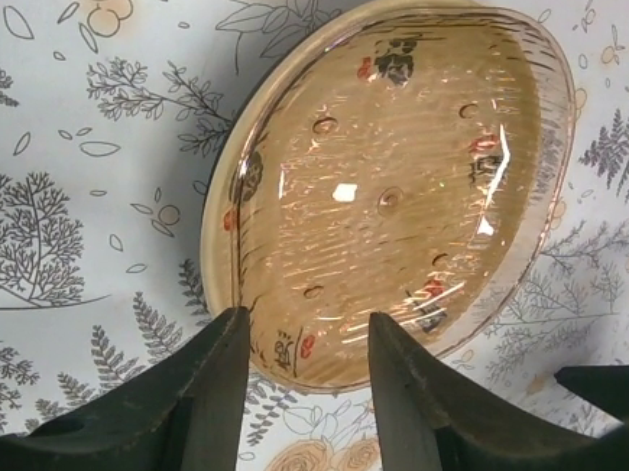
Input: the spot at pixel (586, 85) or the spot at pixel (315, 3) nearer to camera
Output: the spot at pixel (315, 3)
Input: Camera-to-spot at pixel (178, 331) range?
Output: ~8.3in
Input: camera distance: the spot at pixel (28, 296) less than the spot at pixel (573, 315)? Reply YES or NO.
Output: YES
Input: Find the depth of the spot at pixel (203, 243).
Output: ~6.7in
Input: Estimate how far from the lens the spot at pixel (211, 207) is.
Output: ~6.6in
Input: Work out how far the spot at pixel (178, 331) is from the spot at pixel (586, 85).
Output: ~8.6in
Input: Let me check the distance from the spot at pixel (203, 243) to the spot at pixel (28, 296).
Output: ~2.3in
